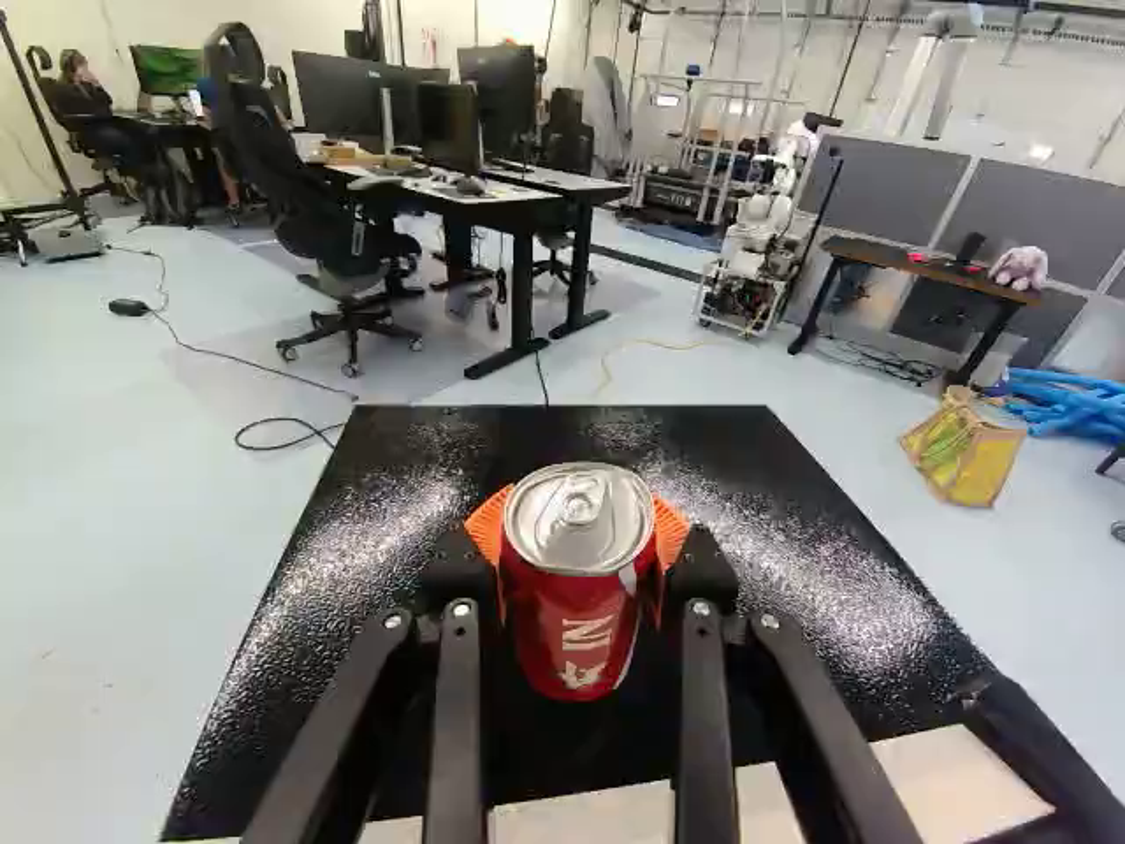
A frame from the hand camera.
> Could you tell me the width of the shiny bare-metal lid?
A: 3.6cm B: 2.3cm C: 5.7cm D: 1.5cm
C
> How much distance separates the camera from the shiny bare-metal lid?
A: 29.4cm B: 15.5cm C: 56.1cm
B
